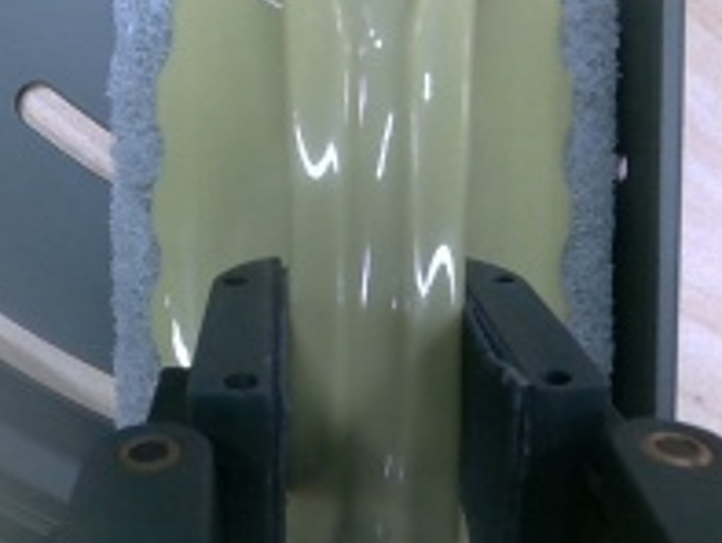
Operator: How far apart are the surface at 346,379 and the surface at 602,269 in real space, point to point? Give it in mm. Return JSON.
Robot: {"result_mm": 48}
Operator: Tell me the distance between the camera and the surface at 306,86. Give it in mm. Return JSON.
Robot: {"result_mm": 90}
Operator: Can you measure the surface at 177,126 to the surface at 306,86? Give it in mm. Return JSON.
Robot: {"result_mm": 30}
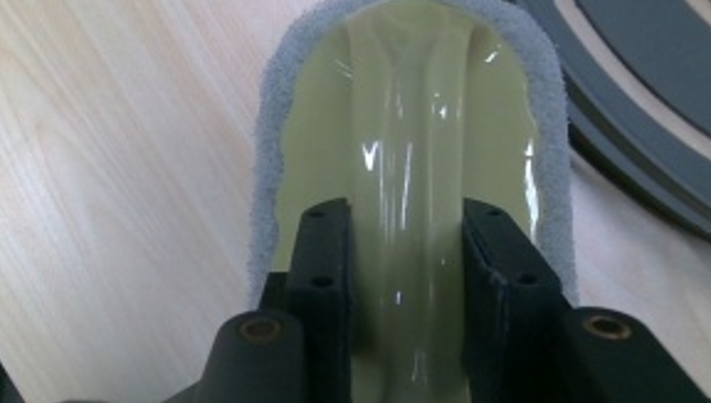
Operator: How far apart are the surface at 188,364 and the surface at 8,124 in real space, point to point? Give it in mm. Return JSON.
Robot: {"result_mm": 126}
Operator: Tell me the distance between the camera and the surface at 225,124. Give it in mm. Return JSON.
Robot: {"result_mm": 219}
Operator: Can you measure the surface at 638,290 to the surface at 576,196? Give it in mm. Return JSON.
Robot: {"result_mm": 44}
